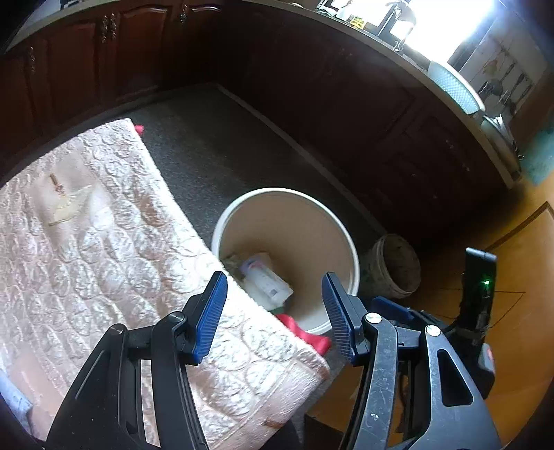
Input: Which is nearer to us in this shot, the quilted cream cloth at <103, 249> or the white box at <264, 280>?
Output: the quilted cream cloth
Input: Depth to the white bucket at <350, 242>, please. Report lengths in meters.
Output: 0.40 m
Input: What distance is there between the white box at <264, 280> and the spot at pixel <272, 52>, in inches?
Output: 46 in
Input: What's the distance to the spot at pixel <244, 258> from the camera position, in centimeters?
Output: 55 cm
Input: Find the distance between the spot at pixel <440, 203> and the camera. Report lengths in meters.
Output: 0.78 m
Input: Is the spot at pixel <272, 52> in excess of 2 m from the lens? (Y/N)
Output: N
